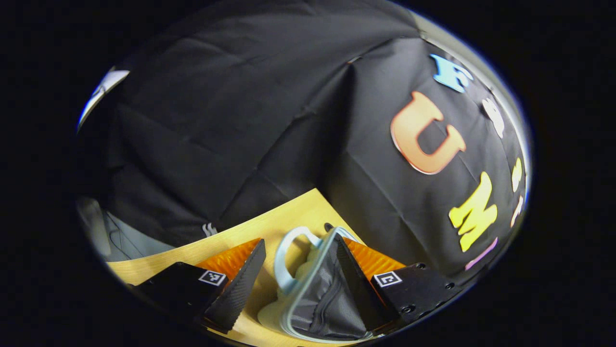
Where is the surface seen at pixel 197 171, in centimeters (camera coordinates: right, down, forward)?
(-44.2, -2.4, 50.8)

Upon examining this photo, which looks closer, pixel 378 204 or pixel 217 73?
pixel 217 73

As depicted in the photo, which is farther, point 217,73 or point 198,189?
point 198,189

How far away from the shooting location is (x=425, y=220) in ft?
1.502

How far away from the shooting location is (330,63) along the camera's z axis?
16.70 inches

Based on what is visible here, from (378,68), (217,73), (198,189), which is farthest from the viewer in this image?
(198,189)

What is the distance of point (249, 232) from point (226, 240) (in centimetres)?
5.0

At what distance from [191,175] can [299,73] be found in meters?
0.606

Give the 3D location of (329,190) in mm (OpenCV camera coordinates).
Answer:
(91, 64, 605)

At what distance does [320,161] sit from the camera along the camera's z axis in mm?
596

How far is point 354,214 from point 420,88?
68.7cm

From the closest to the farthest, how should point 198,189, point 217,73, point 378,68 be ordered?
point 217,73 → point 378,68 → point 198,189

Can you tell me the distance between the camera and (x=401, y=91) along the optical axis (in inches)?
17.40

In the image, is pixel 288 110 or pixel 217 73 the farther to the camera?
pixel 288 110

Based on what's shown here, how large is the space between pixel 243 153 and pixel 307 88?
1.205ft

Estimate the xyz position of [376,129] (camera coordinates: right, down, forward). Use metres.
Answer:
(0.255, -0.195, 0.497)

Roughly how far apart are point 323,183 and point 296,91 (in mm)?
414

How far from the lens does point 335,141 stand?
0.549m

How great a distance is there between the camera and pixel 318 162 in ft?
1.968

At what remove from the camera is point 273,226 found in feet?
0.981

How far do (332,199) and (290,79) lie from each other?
53.9cm

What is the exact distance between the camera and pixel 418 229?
46.8 cm

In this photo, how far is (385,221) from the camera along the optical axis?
0.523 m
